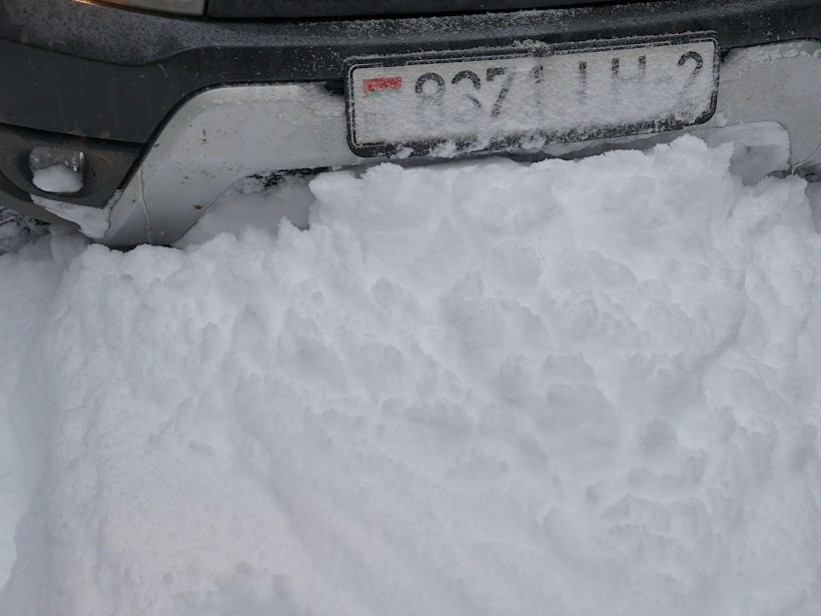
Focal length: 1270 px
> What's your best estimate of how long the license plate seen at (529, 95) is?
[A] 0.53 metres
[B] 1.08 metres
A
> What's the z-distance of the license plate seen at (529, 95) from the camera?
[A] 0.19 metres
[B] 0.41 metres
[C] 0.87 metres
[D] 1.84 metres
D
